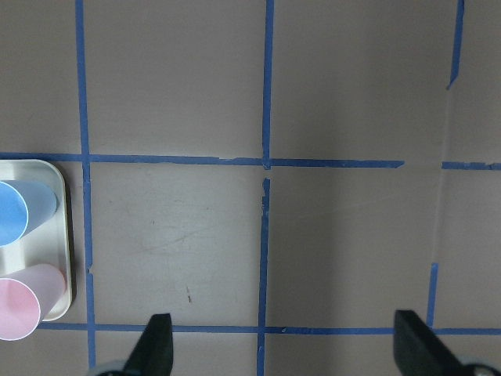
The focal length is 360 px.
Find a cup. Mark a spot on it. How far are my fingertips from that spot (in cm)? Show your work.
Where the fingertips would meet: at (280, 319), depth ≈ 16.0 cm
Cup: at (32, 290), depth ≈ 41.8 cm
Ahead = object depth - fingertip depth = 41.8 - 16.0 = 25.8 cm
Right of the fingertips ≈ -26.7 cm
Down from the fingertips ≈ 5.9 cm
Total distance = sqrt(ahead^2 + right^2 + down^2) = sqrt(25.8^2 + (-26.7)^2 + 5.9^2) = 37.6 cm
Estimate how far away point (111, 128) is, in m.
0.477
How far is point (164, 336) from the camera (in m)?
0.134
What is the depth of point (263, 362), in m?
0.525
